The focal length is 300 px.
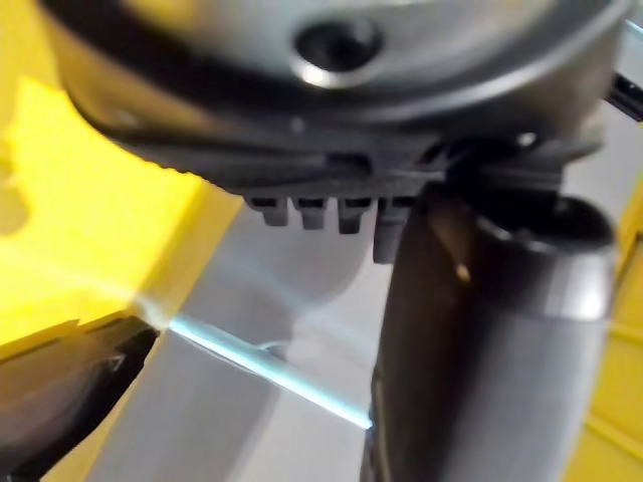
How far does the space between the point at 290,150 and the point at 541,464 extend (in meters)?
0.065

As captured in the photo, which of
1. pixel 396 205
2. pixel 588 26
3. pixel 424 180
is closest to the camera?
pixel 588 26

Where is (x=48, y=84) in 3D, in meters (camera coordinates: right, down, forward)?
(-0.127, -0.076, 0.129)

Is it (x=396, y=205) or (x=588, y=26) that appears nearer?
(x=588, y=26)

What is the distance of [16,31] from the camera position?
0.343 feet

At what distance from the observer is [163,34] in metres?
0.043

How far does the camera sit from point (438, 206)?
56 millimetres

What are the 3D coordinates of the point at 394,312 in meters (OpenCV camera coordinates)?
(0.013, 0.013, 0.067)

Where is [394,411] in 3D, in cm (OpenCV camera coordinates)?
(1.2, 3.2, 6.3)

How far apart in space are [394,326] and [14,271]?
213 millimetres

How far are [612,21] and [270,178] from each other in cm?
5.8

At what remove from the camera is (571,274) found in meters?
0.042

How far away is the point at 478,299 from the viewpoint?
4.7 centimetres

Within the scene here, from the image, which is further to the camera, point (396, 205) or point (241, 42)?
point (396, 205)

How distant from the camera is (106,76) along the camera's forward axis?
4.6cm

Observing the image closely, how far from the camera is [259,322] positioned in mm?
557

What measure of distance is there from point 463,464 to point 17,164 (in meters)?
0.203

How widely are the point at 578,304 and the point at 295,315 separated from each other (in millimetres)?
536

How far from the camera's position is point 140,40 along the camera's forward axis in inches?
1.69

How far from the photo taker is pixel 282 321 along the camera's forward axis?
21.92 inches

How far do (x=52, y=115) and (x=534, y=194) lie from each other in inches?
7.80

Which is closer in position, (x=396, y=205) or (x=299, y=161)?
(x=299, y=161)

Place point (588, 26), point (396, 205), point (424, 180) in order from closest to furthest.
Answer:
1. point (588, 26)
2. point (424, 180)
3. point (396, 205)
